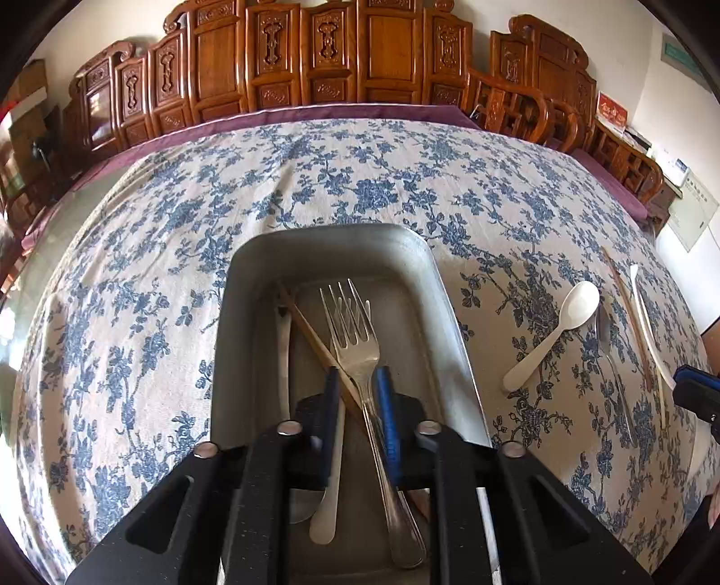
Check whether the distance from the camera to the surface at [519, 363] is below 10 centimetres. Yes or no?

no

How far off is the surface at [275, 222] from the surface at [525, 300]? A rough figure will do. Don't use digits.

twenty-four centimetres

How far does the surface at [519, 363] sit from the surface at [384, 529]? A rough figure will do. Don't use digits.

fourteen centimetres

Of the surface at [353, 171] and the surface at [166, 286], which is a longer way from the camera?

the surface at [353, 171]

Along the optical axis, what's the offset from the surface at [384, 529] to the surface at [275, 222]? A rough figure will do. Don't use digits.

fourteen centimetres

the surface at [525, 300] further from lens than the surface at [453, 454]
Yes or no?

yes

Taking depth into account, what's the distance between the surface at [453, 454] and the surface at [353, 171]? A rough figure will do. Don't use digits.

thirty-three centimetres

